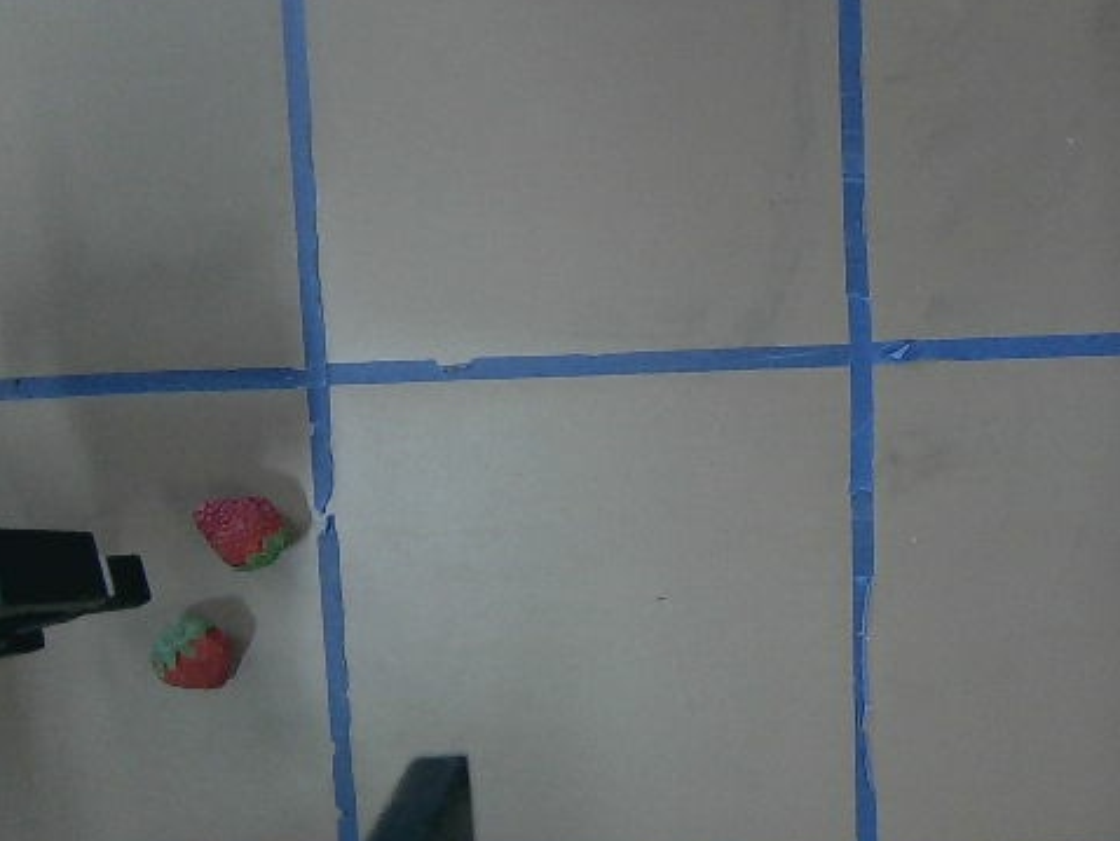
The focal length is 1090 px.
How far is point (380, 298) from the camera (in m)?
0.484
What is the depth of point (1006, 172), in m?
0.473
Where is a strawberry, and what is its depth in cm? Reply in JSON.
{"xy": [244, 530], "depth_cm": 46.7}
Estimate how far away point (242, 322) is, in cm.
48.6
